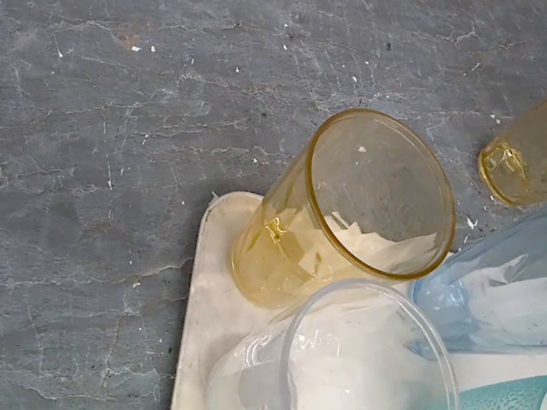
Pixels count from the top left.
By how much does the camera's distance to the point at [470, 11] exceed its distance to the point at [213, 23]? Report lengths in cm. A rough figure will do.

16 centimetres

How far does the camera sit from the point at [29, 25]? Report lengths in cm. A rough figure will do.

35 centimetres

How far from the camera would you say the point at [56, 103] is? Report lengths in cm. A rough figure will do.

34 centimetres

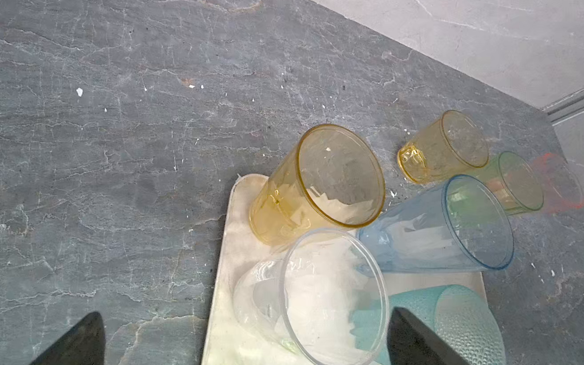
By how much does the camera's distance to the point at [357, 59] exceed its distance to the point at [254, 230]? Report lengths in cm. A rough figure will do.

21 centimetres

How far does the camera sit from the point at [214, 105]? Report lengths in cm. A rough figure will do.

38 centimetres

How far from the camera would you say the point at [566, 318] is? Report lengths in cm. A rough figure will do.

55 centimetres

